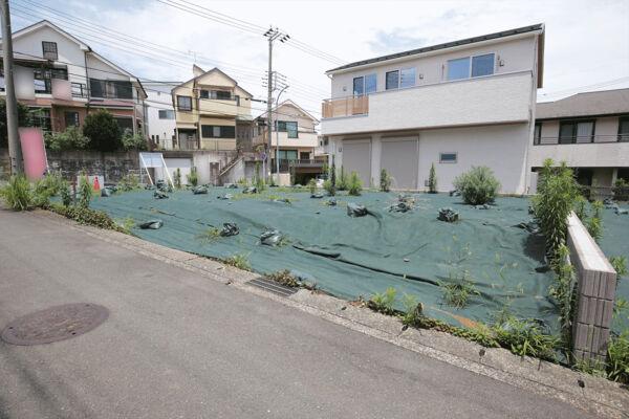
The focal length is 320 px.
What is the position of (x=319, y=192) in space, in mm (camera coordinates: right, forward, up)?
(159, 10805, 582)

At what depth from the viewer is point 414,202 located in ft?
25.3

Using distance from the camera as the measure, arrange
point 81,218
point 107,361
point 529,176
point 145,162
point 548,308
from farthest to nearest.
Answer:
point 145,162 → point 529,176 → point 81,218 → point 548,308 → point 107,361

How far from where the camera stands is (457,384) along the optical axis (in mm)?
2107

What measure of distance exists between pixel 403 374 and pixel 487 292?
1832 mm

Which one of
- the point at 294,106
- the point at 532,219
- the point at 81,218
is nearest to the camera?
the point at 532,219

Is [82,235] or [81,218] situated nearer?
[82,235]

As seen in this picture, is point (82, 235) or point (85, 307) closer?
point (85, 307)

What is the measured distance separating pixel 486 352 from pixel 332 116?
1416cm

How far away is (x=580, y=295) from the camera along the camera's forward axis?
7.27 ft

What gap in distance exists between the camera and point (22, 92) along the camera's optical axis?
72.9 ft

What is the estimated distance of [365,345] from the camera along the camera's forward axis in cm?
256

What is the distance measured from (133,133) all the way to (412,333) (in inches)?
1045

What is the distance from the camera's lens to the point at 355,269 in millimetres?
4312

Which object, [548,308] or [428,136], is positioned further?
[428,136]

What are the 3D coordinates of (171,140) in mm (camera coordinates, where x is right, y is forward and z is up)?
(-15547, 34906, 7460)

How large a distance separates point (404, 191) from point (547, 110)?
15154mm

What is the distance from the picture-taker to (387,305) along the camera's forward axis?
10.1ft

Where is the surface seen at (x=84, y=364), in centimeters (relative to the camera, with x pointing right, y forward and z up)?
(-163, 228, -110)

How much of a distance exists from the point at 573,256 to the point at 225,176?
82.7 feet

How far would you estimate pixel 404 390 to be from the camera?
2.05m

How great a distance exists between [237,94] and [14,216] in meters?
27.5

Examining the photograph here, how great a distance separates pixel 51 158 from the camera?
1947 centimetres
